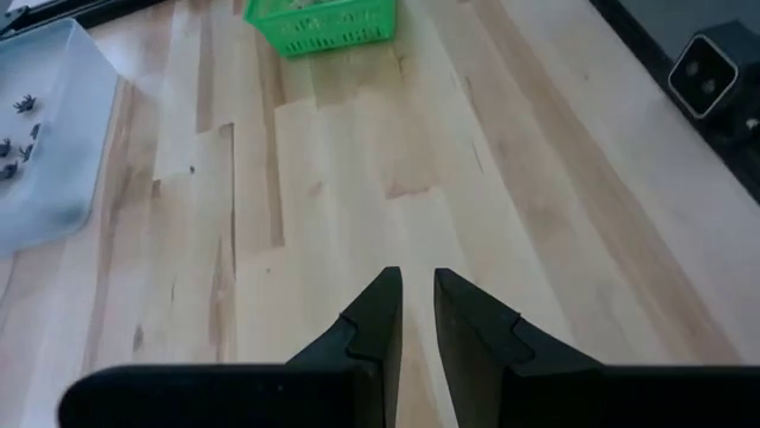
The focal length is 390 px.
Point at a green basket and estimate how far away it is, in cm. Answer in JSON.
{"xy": [336, 23], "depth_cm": 37.0}
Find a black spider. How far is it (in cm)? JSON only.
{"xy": [25, 106], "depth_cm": 47.2}
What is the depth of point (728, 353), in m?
0.212
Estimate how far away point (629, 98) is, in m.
0.300
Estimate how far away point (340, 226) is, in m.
0.304
